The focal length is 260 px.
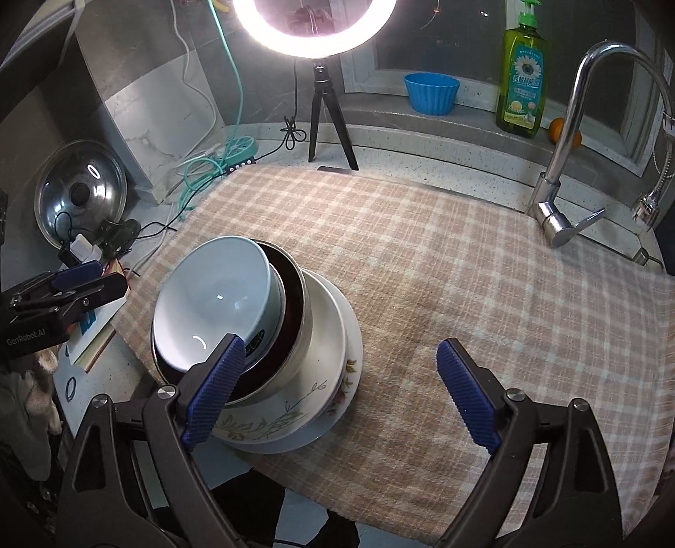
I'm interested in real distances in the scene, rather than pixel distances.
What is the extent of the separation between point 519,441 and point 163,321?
21.6cm

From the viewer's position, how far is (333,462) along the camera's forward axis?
194mm

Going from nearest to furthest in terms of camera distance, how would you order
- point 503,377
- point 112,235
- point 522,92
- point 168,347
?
point 168,347 → point 503,377 → point 522,92 → point 112,235

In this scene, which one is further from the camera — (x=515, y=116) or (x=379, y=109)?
(x=379, y=109)

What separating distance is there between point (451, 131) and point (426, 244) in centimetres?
25.8

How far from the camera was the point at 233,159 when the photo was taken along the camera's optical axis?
530 mm

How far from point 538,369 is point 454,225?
8.05 inches

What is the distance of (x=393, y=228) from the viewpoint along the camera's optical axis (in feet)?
1.065

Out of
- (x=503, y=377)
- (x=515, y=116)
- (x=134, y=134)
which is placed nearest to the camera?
(x=503, y=377)

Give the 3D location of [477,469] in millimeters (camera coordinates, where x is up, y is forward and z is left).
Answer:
(-175, 163, -125)

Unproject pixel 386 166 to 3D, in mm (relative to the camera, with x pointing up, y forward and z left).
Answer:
(198, 453, -90)

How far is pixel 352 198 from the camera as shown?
1.208ft

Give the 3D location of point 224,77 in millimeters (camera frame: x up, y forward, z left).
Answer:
(492, 485, 284)

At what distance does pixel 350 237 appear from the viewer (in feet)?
1.072

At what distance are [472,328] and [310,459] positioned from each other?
0.658 ft

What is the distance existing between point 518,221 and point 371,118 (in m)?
0.332

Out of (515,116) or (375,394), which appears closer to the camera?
(375,394)

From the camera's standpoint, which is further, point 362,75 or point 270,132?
point 270,132

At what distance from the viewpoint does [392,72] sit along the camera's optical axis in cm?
43.8

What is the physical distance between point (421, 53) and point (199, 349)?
2.001ft

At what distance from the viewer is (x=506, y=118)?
1.067 feet

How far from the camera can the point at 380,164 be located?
458 millimetres

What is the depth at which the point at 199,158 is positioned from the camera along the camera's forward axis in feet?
1.550
